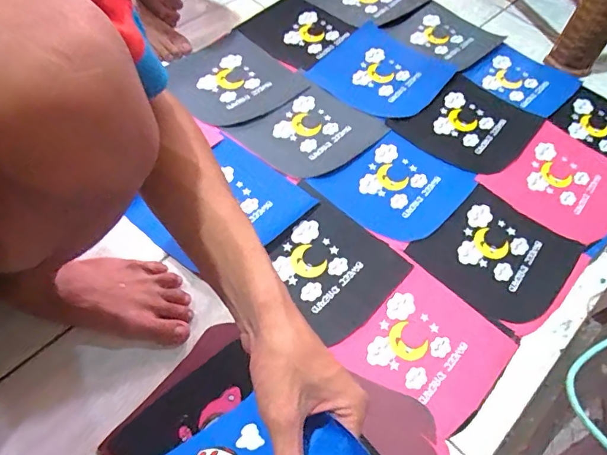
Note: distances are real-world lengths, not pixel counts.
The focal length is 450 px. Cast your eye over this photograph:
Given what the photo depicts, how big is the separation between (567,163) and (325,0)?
2.059 feet

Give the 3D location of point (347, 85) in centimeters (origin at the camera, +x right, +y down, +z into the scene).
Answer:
(8.5, -27.3, 87.0)

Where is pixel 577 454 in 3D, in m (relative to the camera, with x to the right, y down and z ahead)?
(0.250, 0.207, 0.412)

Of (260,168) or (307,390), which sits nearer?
(307,390)

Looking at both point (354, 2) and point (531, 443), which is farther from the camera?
point (354, 2)

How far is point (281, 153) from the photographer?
75.1cm

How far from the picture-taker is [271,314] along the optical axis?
324mm

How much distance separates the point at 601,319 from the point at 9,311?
0.763 metres

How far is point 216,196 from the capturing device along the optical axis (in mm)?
378

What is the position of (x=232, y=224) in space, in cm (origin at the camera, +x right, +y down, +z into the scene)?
(-5.7, -0.2, 36.3)

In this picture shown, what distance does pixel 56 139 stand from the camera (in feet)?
0.677

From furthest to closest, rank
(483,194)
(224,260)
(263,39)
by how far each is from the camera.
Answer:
(263,39), (483,194), (224,260)

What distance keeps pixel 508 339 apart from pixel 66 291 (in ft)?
1.832

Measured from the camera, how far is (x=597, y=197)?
2.440 ft

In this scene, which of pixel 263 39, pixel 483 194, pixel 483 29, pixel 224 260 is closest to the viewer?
pixel 224 260

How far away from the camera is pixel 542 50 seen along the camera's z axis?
0.990 metres

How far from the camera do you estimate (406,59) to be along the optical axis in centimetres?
93.1

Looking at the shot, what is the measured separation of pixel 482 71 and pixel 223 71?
52.2 centimetres

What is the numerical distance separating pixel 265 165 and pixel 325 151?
0.107 metres

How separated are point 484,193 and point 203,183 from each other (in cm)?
50.9

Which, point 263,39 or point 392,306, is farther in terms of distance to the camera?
point 263,39

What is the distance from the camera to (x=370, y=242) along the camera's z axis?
2.184 ft

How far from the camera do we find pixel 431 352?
1.919ft
